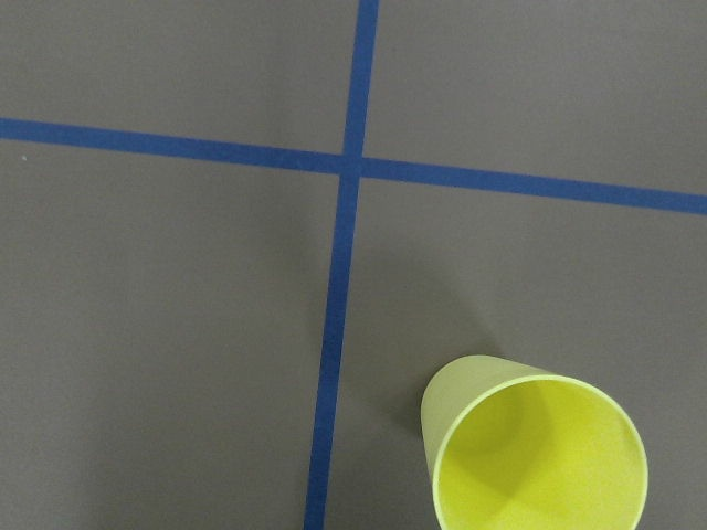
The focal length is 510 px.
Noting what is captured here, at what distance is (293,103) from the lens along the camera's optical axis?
9.91 inches

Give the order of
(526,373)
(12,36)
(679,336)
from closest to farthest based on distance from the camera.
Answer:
(526,373) < (12,36) < (679,336)

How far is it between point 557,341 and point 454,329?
2.11 inches

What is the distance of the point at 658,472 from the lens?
0.268 metres

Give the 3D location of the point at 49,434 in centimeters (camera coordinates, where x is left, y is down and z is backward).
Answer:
(15.2, 8.4, -25.5)

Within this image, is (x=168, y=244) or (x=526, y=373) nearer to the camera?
(x=526, y=373)

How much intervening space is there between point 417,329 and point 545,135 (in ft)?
0.384

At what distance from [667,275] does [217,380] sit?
236 mm

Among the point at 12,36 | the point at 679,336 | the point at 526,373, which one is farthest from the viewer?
the point at 679,336

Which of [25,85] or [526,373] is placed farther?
[25,85]

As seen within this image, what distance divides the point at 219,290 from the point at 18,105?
13.1 centimetres

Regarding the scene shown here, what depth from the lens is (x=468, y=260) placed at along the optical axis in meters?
0.259

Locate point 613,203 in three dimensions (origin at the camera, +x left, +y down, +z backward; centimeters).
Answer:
(-13.2, -3.2, -26.0)

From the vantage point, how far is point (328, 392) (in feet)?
0.851

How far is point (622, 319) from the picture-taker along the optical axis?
26.3 cm

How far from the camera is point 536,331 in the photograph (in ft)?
0.859

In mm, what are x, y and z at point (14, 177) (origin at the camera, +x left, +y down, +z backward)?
(164, -44, -248)

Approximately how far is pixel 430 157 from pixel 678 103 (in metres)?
0.130

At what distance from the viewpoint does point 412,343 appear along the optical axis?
260 mm

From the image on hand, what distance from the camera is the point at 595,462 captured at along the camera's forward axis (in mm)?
205

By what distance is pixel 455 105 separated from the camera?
25.5 cm

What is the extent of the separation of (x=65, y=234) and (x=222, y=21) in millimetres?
129

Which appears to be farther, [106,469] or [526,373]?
[106,469]
